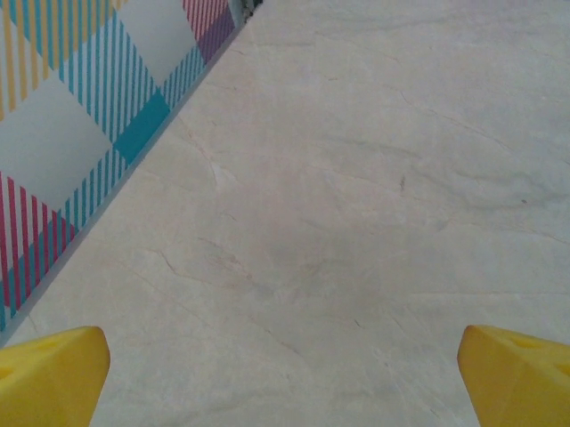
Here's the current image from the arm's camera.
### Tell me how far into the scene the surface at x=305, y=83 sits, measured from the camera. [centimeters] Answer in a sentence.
The surface at x=305, y=83 is at a depth of 33.4 centimetres.

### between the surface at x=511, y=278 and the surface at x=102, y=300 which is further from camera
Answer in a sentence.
Of the surface at x=511, y=278 and the surface at x=102, y=300, the one farther from the camera is the surface at x=102, y=300.

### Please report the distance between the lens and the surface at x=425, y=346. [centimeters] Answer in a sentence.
By my estimate, the surface at x=425, y=346 is 19.7 centimetres from the camera.

